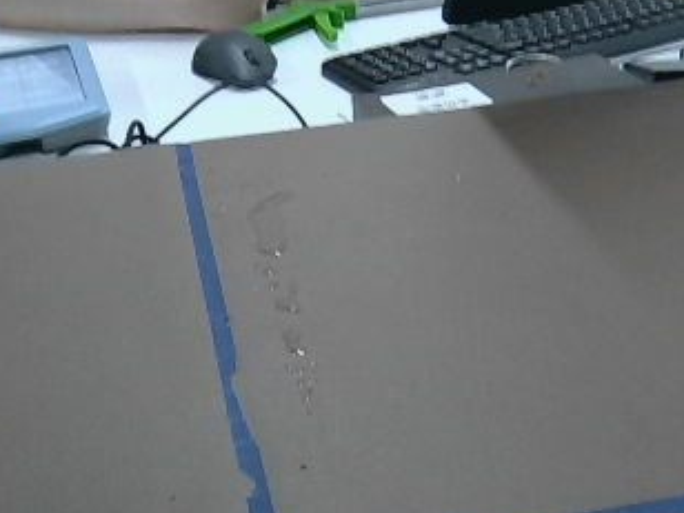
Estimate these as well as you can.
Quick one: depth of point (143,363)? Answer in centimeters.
48.4
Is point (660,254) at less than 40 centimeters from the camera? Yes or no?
No.
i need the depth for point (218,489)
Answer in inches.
16.0
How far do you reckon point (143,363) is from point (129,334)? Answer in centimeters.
2.6
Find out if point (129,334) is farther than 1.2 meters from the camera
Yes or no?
No.
